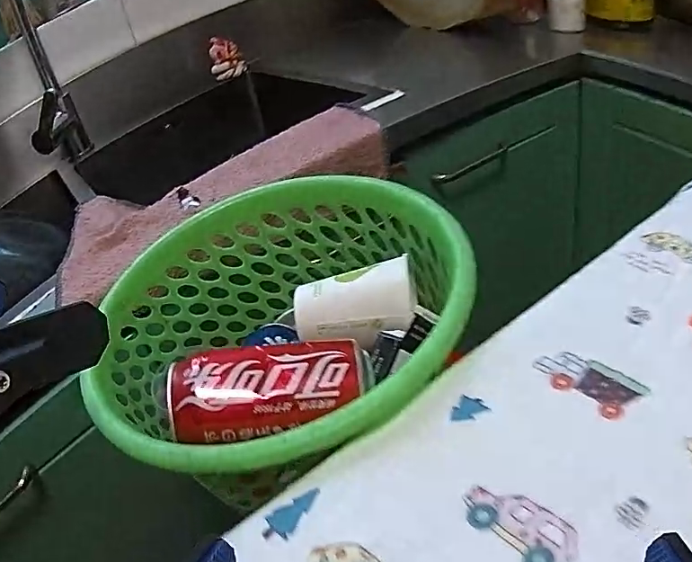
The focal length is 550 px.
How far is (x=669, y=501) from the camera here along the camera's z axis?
19.4cm

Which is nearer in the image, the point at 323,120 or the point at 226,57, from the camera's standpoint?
the point at 323,120

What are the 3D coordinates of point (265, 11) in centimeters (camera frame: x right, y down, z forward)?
(-16.4, -50.7, 94.2)

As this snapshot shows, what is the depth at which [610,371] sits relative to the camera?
0.256 m

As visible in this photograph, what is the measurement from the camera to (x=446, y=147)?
0.653 m

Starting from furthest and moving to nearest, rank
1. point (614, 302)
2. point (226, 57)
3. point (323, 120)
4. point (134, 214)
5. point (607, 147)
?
point (226, 57)
point (607, 147)
point (323, 120)
point (134, 214)
point (614, 302)

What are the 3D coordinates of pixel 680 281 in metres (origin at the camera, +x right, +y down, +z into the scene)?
(0.202, -0.007, 0.294)

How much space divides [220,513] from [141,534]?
0.363 feet

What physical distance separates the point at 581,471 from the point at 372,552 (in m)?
0.100

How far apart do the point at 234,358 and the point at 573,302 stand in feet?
0.640

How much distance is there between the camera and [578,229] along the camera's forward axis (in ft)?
2.967

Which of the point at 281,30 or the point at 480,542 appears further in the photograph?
the point at 281,30

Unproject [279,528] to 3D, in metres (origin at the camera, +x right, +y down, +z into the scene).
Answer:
(-0.033, 0.110, 0.233)

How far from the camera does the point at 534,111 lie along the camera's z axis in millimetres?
718

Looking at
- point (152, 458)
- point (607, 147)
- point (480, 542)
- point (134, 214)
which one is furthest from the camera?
point (607, 147)

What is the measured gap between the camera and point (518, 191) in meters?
0.768

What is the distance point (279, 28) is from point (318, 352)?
85.7 centimetres

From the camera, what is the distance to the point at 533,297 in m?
0.914

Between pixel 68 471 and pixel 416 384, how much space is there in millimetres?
415

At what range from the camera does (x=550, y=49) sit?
28.60 inches

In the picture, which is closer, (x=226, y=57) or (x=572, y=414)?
(x=572, y=414)

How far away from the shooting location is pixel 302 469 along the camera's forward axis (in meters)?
0.262

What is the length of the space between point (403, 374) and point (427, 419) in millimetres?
25
